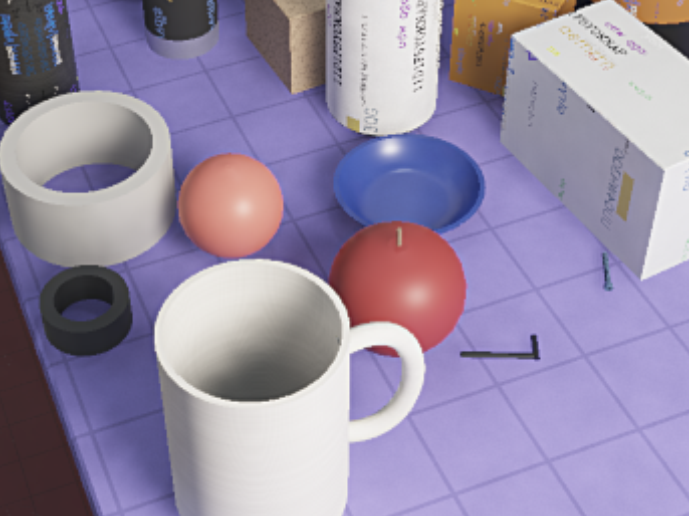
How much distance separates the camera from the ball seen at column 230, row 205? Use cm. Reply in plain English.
The ball seen at column 230, row 205 sits about 72.1cm away.

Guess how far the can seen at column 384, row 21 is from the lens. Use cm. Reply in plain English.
76.4cm, roughly.

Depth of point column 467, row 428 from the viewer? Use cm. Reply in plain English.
Looks like 68.5cm.

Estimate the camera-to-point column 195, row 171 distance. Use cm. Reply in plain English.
It's 73.5cm away.

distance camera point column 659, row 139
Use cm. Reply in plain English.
Maybe 71.1cm.

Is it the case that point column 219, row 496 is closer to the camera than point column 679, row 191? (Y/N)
Y.

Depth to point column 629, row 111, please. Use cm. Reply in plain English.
About 72.6cm from the camera.

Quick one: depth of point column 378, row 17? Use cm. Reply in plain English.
Its depth is about 76.3cm.

